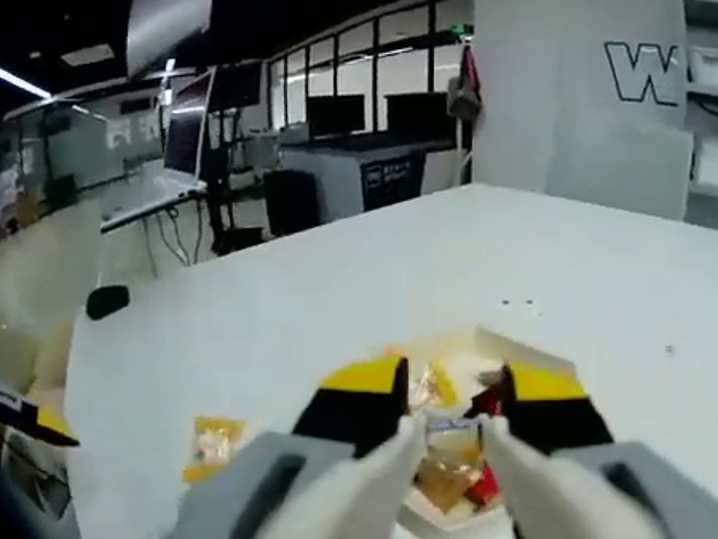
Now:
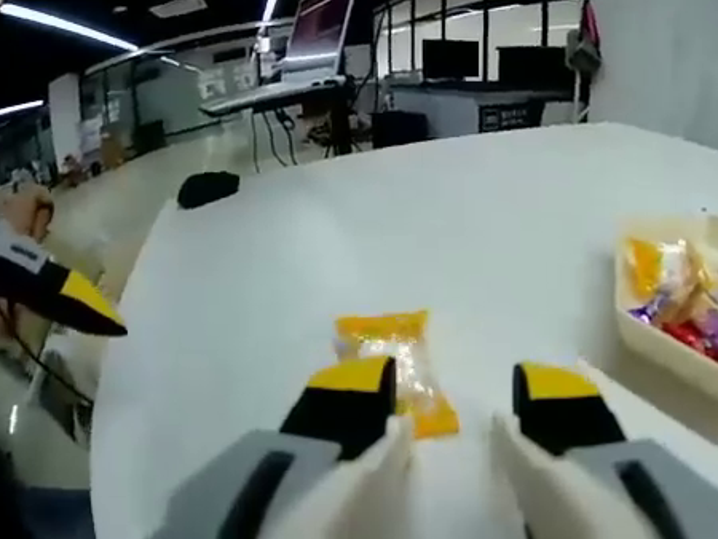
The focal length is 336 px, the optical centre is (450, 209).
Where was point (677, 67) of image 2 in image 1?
[557, 106]
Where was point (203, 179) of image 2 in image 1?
[102, 292]
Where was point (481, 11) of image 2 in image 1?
[371, 57]
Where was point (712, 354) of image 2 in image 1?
hidden
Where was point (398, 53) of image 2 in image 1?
[293, 103]
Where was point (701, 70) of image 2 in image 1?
[582, 107]
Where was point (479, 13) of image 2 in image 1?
[370, 59]
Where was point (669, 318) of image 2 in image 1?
hidden
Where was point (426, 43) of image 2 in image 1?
[313, 101]
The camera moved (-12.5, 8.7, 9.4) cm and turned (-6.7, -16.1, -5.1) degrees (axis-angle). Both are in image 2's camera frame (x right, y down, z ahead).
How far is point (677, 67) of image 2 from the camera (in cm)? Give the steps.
Same point in image 1: (557, 106)
Lens distortion: too large to triangulate
Estimated depth ≈ 179.0 cm
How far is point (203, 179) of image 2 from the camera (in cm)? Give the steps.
Same point in image 1: (102, 292)
Lens distortion: too large to triangulate
Estimated depth ≈ 36.4 cm
